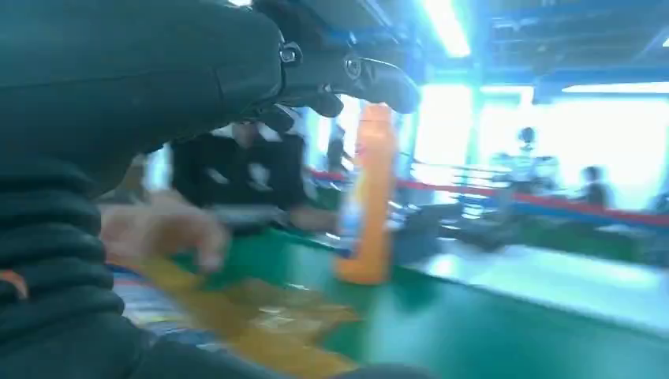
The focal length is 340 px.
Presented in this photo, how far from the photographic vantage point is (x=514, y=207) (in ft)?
6.022

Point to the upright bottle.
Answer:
(369,198)

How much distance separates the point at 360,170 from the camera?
45.9 cm

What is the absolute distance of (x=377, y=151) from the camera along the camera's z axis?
45.4cm

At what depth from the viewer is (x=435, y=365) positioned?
11.59 inches
